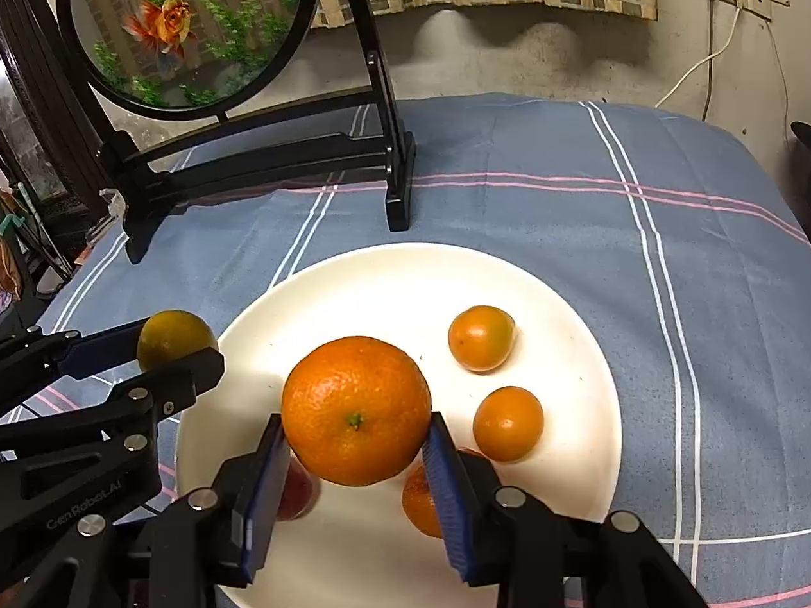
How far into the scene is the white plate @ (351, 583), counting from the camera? 17.3 centimetres
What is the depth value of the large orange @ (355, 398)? 10.0 centimetres
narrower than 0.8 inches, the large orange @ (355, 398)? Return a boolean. false
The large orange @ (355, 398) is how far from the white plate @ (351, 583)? 13.7 centimetres
